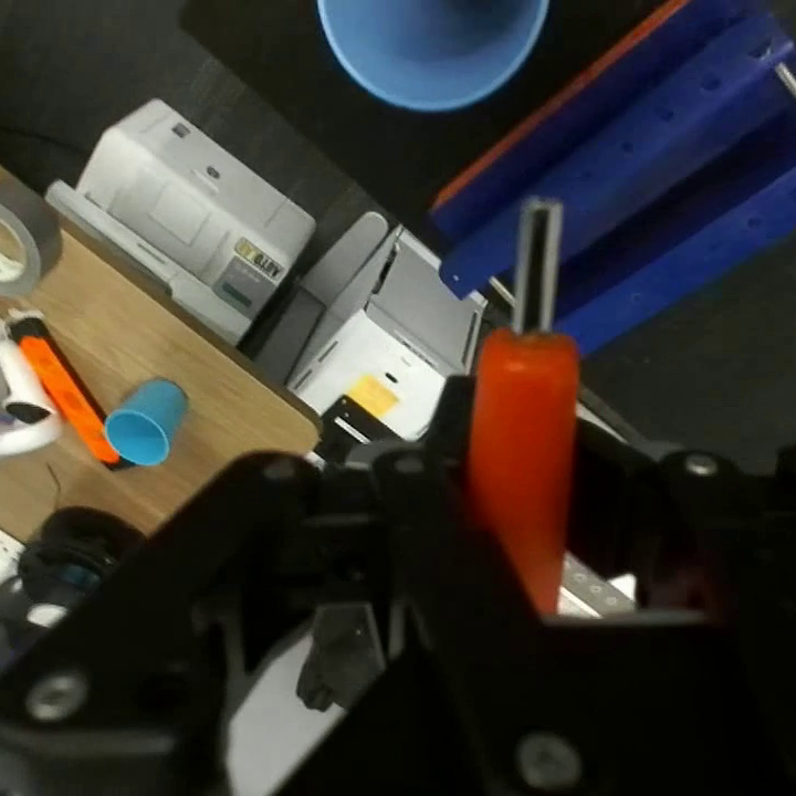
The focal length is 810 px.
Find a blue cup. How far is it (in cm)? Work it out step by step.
Position in the image: (142, 423)
Endpoints: (127, 460), (161, 379)
Size in pixels = √((161 - 127)² + (460 - 379)²) = 88 px
Actual size ≈ 11.0 cm
Distance = focal length × actual size / size in pixels = 810 × 11.0 / 88 = 101.2 cm
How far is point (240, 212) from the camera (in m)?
1.567
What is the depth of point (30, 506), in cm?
126.5
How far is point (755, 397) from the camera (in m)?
0.547
